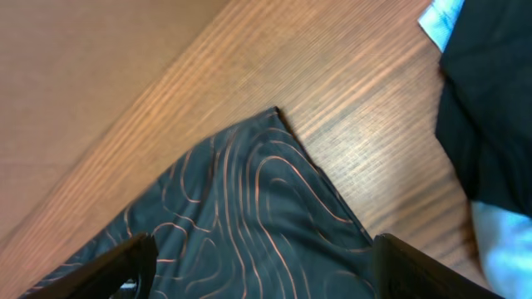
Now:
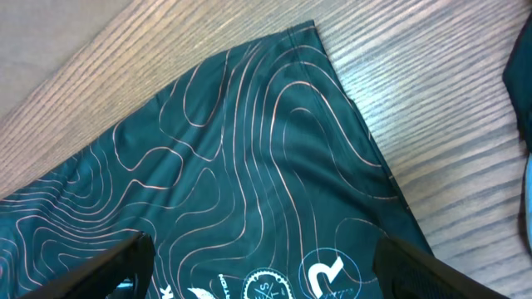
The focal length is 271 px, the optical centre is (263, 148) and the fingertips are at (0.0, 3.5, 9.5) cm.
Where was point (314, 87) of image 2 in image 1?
[285, 160]
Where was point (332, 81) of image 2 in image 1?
[299, 154]
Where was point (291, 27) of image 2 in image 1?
[260, 113]
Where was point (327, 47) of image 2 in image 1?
[292, 125]
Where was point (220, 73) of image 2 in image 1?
[208, 156]
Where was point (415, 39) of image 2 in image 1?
[361, 111]
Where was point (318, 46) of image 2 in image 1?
[283, 127]
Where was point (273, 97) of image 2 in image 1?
[253, 172]
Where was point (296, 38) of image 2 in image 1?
[264, 123]
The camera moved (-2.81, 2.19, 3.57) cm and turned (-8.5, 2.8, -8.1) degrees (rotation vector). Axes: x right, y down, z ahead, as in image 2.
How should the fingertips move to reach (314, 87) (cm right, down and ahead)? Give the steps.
In image 1: (285, 160)
Lens distortion: small
Without the rotation = (285, 160) rotated by (8.5, -2.8, 8.1) degrees = (273, 122)
Parallax in x = 273 - 314 = -41 px
Pixels from centre = 273 - 263 = 10 px
Depth = (focal length × move right - pixels from centre × move ahead) / parallax = (271 × (-2.81) - 10 × 3.57) / (-41) = (-761.51 - 35.7) / (-41) = -797.21 / (-41) = 19.4 cm
Right of the camera = (x - centre x) × depth / focal length = (314 - 263) × 19.4 / 271 = 3.7 cm
Down from the camera = (y - centre y) × depth / focal length = (87 - 148) × 19.4 / 271 = -4.4 cm
Offset = (right, down, depth) - fingertips = (3.7, -4.4, 19.4) - (0.0, 3.5, 9.5) = (3.7, -7.9, 9.9) cm
Between the fingers? no
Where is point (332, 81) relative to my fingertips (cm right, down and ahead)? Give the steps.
In image 1: (299, 154)
Lens distortion: small
Without the rotation = (299, 154) rotated by (8.5, -2.8, 8.1) degrees = (287, 118)
Parallax in x = 287 - 332 = -45 px
Pixels from centre = 287 - 263 = 24 px
Depth = (focal length × move right - pixels from centre × move ahead) / parallax = (271 × (-2.81) - 24 × 3.57) / (-45) = (-761.51 - 85.68) / (-45) = -847.19 / (-45) = 18.8 cm
Right of the camera = (x - centre x) × depth / focal length = (332 - 263) × 18.8 / 271 = 4.8 cm
Down from the camera = (y - centre y) × depth / focal length = (81 - 148) × 18.8 / 271 = -4.6 cm
Offset = (right, down, depth) - fingertips = (4.8, -4.6, 18.8) - (0.0, 3.5, 9.5) = (4.8, -8.1, 9.3) cm
Between the fingers? no
